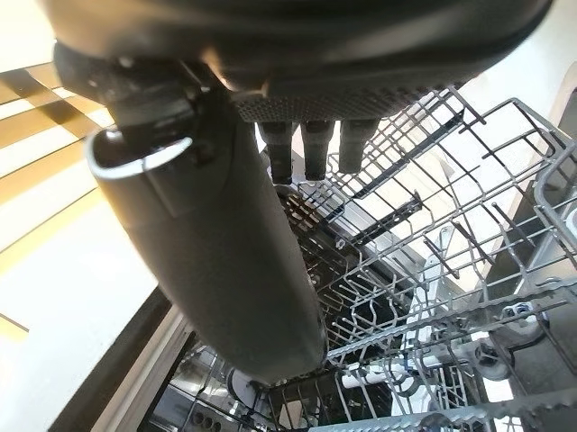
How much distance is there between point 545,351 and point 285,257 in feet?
0.894

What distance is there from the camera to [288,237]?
78mm

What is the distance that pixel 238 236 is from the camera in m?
0.064

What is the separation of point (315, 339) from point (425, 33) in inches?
3.39

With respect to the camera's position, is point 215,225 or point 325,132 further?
point 325,132

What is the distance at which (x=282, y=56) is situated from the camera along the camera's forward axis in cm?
4.8

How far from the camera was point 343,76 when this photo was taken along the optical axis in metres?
0.052

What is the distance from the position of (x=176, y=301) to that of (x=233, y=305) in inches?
0.61

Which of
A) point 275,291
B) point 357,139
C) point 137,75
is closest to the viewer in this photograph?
point 137,75

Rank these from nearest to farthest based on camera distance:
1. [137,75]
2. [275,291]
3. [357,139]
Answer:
[137,75], [275,291], [357,139]

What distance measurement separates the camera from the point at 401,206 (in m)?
0.448

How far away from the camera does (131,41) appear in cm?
4.4

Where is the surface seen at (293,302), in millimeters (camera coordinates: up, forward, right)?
(-24, 81, 2)

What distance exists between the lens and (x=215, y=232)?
0.061 meters

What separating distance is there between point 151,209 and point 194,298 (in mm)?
27

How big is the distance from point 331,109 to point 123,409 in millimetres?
216

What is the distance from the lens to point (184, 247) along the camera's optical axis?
62 millimetres

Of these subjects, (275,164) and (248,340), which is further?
(275,164)

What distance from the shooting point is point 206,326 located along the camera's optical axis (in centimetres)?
7.6

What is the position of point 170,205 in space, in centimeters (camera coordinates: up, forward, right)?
(0.4, 5.6, -2.4)

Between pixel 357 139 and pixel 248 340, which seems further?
pixel 357 139

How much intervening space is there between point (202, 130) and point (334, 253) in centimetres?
43.9

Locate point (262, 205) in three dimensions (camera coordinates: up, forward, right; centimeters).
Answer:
(0.4, 6.7, -0.6)
